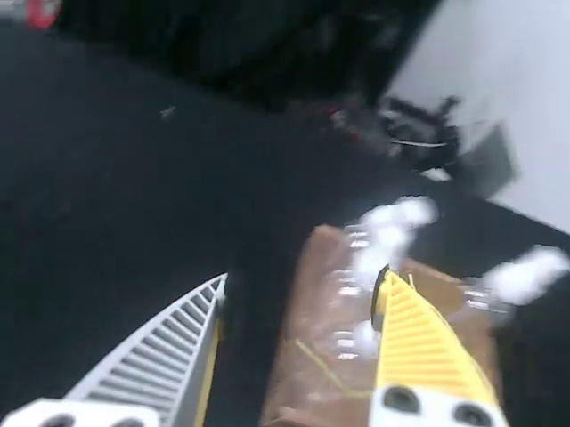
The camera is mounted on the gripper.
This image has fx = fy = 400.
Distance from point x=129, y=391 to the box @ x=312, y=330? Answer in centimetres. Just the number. 23.6
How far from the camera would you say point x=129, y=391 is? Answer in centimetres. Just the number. 7.8
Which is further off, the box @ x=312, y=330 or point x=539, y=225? point x=539, y=225
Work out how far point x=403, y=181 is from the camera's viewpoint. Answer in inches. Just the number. 17.9
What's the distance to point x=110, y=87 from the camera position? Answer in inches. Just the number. 15.8
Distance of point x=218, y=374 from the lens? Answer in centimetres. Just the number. 28.5
